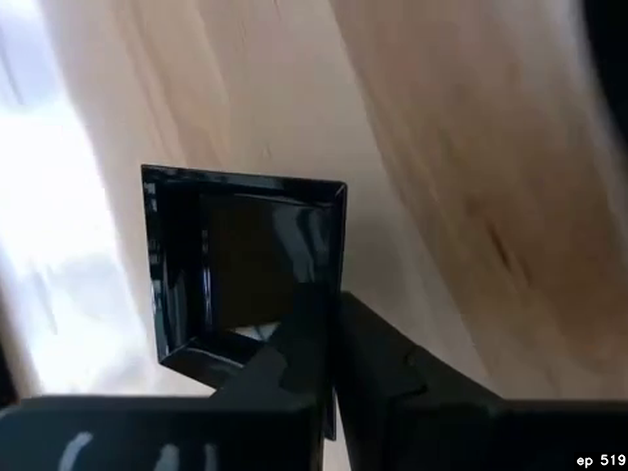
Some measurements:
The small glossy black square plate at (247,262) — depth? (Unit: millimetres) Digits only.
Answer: 118
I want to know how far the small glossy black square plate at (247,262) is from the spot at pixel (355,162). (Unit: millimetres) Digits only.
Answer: 40
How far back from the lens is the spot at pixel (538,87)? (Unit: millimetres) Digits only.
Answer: 91
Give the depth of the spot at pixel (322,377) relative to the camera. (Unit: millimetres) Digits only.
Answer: 65
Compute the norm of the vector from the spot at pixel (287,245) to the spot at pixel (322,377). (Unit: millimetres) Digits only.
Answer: 50
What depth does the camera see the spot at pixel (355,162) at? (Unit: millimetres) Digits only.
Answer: 117
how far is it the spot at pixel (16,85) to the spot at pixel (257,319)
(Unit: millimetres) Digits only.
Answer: 188
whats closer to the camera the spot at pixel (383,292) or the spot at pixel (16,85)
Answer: spot at pixel (383,292)
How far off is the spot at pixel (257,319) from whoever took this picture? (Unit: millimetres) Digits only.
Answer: 123
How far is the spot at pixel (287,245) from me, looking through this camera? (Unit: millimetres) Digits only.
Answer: 110
